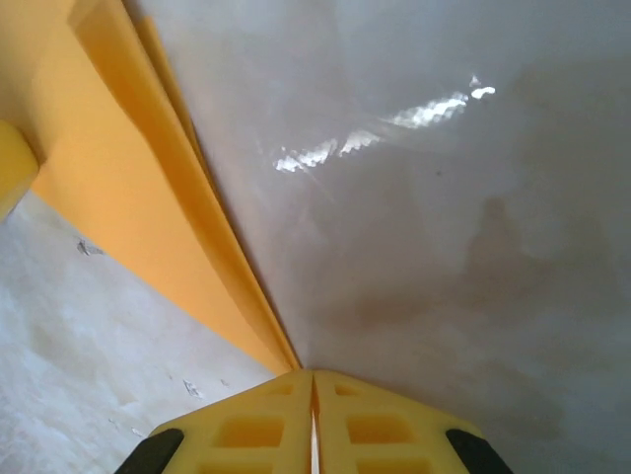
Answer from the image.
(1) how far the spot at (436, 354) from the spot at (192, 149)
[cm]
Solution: 6.4 cm
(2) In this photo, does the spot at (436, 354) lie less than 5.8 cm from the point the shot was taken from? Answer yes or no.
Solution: No
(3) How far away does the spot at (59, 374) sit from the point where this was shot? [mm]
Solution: 167 mm
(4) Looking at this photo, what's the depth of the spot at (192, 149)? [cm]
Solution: 8.1 cm
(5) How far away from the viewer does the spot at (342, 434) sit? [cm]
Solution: 6.2 cm
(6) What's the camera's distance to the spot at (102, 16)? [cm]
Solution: 8.0 cm
